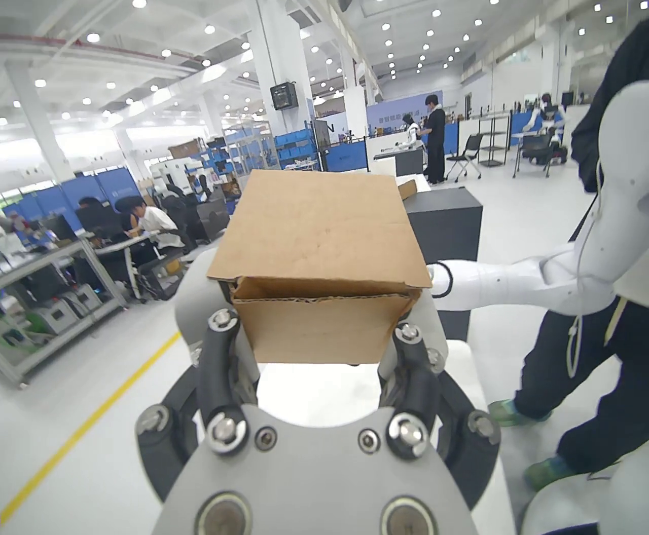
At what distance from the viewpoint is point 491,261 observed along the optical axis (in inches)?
88.10

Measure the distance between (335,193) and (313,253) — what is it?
0.143 ft

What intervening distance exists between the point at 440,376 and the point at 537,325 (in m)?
1.975

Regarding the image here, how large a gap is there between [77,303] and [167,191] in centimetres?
220.2

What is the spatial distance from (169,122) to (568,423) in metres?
8.440

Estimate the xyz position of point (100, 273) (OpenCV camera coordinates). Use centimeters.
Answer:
(-232.8, 2.8, 250.0)

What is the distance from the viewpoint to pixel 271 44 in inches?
204.37

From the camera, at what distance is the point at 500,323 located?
1561 mm

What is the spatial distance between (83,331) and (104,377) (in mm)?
1084

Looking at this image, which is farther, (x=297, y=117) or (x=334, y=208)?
(x=297, y=117)

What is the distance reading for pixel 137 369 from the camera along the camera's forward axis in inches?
71.75

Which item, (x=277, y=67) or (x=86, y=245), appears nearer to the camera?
(x=86, y=245)

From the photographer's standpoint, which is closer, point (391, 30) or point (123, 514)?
point (123, 514)

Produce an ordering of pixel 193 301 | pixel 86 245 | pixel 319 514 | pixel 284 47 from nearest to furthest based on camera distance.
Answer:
pixel 319 514 < pixel 193 301 < pixel 86 245 < pixel 284 47

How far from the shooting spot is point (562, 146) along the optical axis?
4.308 meters

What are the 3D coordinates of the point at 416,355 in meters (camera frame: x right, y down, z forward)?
(0.035, 0.030, 0.083)

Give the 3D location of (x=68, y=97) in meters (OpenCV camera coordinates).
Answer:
(-5.397, -3.783, 4.676)

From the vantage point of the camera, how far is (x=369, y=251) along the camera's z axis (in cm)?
10.1

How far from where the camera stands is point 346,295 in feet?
0.327

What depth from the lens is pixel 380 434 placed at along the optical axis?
2.37 inches

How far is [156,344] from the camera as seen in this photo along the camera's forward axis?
2.057 m

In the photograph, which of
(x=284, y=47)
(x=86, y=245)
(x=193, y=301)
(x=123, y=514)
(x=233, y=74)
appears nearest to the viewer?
(x=193, y=301)

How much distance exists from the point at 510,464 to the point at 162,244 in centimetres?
361.6
